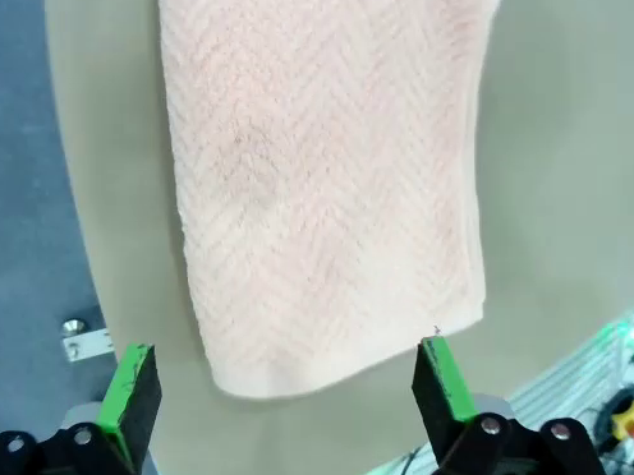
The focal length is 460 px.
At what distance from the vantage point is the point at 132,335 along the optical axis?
0.274m

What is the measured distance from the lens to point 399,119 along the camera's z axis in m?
0.275

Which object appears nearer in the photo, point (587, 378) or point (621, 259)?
point (621, 259)

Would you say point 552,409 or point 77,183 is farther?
point 552,409

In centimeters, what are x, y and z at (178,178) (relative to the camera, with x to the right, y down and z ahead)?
(-7.2, -3.1, 23.3)

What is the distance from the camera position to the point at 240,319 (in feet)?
0.854

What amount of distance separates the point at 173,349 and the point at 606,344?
0.928m

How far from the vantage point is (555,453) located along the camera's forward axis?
87mm

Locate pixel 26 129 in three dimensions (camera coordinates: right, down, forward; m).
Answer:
(-0.711, -0.263, 0.961)

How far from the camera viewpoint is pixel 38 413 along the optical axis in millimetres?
1096

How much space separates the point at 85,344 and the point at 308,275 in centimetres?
109.0

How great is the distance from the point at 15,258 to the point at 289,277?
1.051 metres

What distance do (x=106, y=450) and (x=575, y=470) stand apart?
0.103 meters

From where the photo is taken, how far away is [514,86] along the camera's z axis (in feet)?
1.257

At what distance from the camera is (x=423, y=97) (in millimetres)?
279

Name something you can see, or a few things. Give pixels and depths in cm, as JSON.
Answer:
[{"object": "towel", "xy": [316, 153], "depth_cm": 25.5}]

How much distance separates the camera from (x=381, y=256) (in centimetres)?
29.2

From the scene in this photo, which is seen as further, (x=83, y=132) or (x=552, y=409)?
(x=552, y=409)
